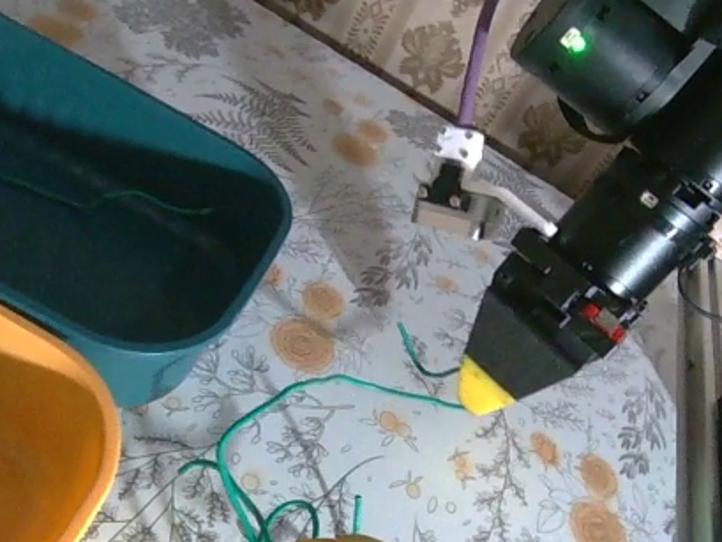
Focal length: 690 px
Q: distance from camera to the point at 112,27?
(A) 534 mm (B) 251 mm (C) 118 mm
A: A
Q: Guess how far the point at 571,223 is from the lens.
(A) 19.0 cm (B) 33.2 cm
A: B
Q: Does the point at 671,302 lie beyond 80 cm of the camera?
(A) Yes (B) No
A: B
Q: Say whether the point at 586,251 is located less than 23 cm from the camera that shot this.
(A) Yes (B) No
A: B
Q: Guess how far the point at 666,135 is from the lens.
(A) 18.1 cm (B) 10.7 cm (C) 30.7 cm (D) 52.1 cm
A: C
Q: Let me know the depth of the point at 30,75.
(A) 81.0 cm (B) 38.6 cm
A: B
